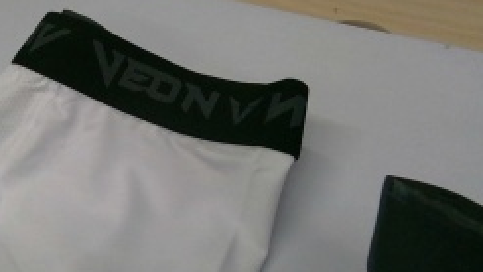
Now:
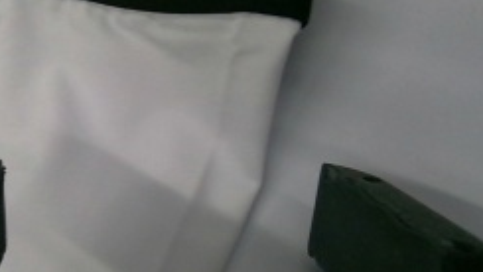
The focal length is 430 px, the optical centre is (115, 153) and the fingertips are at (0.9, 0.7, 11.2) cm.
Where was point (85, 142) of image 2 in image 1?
[146, 216]
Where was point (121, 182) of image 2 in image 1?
[170, 244]
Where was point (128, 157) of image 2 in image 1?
[177, 229]
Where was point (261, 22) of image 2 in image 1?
[272, 153]
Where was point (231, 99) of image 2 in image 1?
[250, 197]
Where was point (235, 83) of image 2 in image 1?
[253, 188]
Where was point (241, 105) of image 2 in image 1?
[257, 202]
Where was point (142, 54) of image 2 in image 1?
[190, 164]
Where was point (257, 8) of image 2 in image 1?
[270, 145]
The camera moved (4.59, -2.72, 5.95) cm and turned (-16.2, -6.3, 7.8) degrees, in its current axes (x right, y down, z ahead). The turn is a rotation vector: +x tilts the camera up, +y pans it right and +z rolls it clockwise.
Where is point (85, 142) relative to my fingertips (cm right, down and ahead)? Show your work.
Same point in image 1: (146, 216)
Lens distortion: small
With the camera's turn undone = (146, 216) rotated by (16.2, 6.3, -7.8) degrees = (194, 86)
Shift in x = 194 - 85 = 109 px
Pixels from centre = 194 - 115 = 79 px
Depth = (focal length * move right - pixels from centre * move ahead) / shift = (430 * 4.59 - 79 * 5.95) / 109 = (1973.7 - 470.05) / 109 = 1503.65 / 109 = 13.8 cm
Right of the camera = (x - centre x) * depth / focal length = (85 - 115) * 13.8 / 430 = -1.0 cm
Down from the camera = (y - centre y) * depth / focal length = (142 - 153) * 13.8 / 430 = -0.4 cm
From the fingertips = (right, down, depth) - fingertips = (-1.0, -0.4, 13.8) - (0.9, 0.7, 11.2) = (-1.9, -1.1, 2.6) cm
Would closing now pinch that exact spot? no
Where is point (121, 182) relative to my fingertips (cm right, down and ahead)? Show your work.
Same point in image 1: (170, 244)
Lens distortion: small
With the camera's turn undone = (170, 244) rotated by (16.2, 6.3, -7.8) degrees = (221, 110)
Shift in x = 221 - 121 = 100 px
Pixels from centre = 221 - 115 = 106 px
Depth = (focal length * move right - pixels from centre * move ahead) / shift = (430 * 4.59 - 106 * 5.95) / 100 = (1973.7 - 630.7) / 100 = 1343 / 100 = 13.4 cm
Right of the camera = (x - centre x) * depth / focal length = (121 - 115) * 13.4 / 430 = 0.2 cm
Down from the camera = (y - centre y) * depth / focal length = (182 - 153) * 13.4 / 430 = 0.9 cm
From the fingertips = (right, down, depth) - fingertips = (0.2, 0.9, 13.4) - (0.9, 0.7, 11.2) = (-0.7, 0.2, 2.2) cm
Would closing now pinch that exact spot? no
